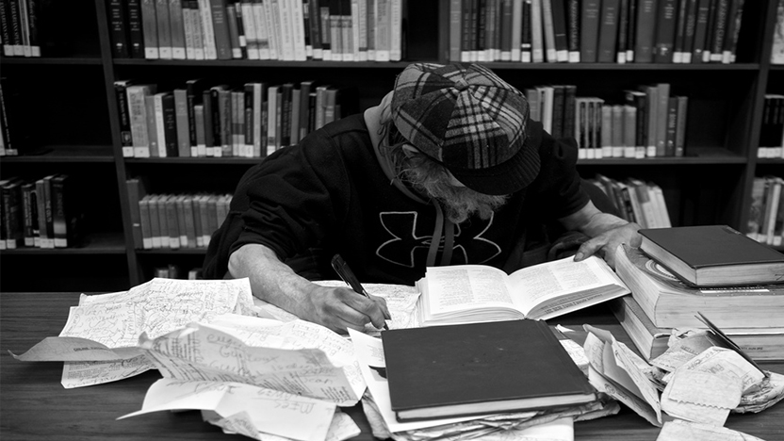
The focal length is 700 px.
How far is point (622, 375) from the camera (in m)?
0.94
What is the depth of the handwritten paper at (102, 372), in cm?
102.1
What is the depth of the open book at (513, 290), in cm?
125.8
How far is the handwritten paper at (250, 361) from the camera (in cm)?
88.2
